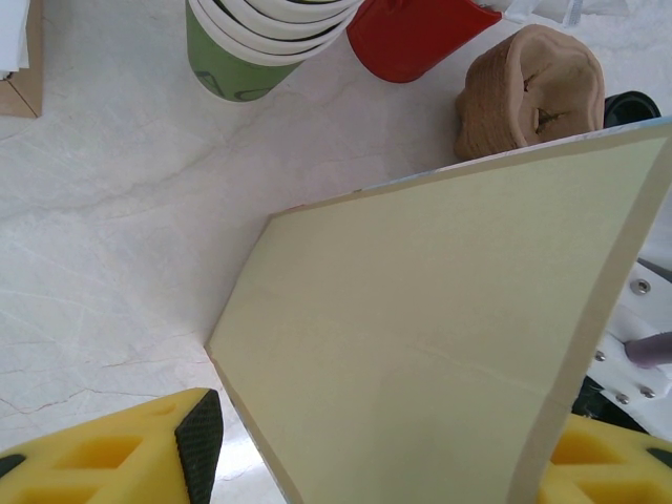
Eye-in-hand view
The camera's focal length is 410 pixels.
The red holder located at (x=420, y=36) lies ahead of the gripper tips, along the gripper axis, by 25.9 cm.
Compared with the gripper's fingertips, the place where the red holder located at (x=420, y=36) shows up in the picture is higher.
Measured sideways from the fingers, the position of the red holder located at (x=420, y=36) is 6.4 cm to the right.
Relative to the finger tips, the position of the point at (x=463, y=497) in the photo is lower.
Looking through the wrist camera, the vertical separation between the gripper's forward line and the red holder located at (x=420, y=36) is 8.3 cm up.
